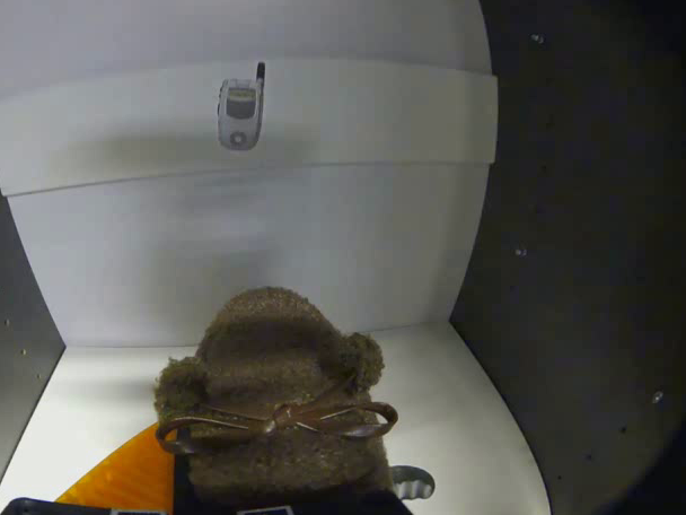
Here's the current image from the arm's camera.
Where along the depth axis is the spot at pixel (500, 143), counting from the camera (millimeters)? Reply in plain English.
The spot at pixel (500, 143) has a depth from the camera of 241 mm.
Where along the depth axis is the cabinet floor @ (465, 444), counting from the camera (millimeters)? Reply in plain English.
The cabinet floor @ (465, 444) has a depth from the camera of 210 mm.
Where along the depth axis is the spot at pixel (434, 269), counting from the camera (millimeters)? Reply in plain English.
The spot at pixel (434, 269) has a depth from the camera of 289 mm.
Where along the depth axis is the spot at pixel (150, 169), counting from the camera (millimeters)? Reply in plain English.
The spot at pixel (150, 169) has a depth from the camera of 186 mm.
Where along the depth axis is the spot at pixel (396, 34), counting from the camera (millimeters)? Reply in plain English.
The spot at pixel (396, 34) has a depth from the camera of 188 mm.
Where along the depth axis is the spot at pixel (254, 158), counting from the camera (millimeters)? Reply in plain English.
The spot at pixel (254, 158) has a depth from the camera of 203 mm.
